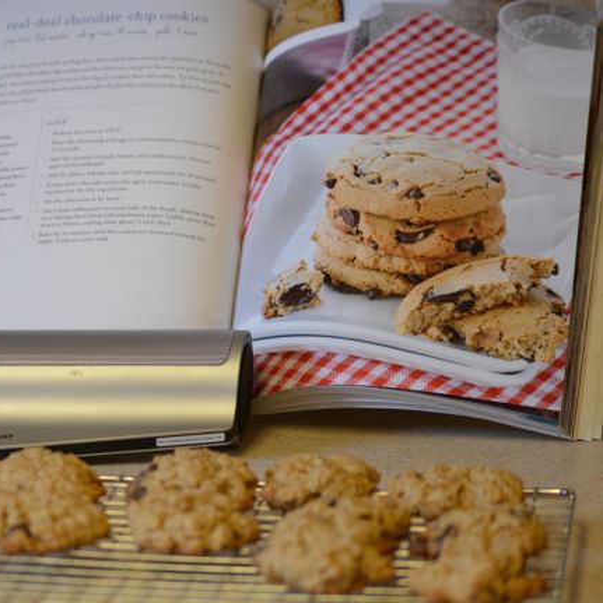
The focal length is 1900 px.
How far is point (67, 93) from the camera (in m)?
1.050
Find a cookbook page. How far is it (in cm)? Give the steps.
Location: (421, 223)
Endpoints: (340, 382), (528, 16)
Span in pixels = √((528 - 340)² + (382 - 16)²) = 411 px
Real span ≈ 21.0 cm
Depth = focal length · real span / span in pixels = 1900 · 21.0 / 411 = 97.1 cm
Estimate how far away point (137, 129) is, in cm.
103.0
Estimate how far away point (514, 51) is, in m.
1.003
